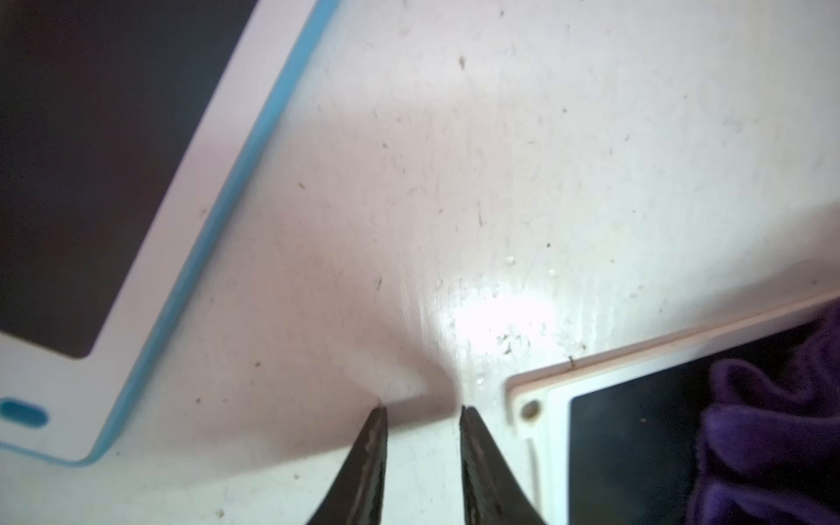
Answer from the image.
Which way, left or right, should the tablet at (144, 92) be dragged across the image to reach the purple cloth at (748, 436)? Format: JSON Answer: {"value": "right"}
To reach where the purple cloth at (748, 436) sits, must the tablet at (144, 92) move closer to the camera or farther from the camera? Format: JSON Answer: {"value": "farther"}
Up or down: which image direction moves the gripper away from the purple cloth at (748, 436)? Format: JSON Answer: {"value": "up"}
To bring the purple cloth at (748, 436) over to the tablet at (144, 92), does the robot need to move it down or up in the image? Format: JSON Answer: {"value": "up"}
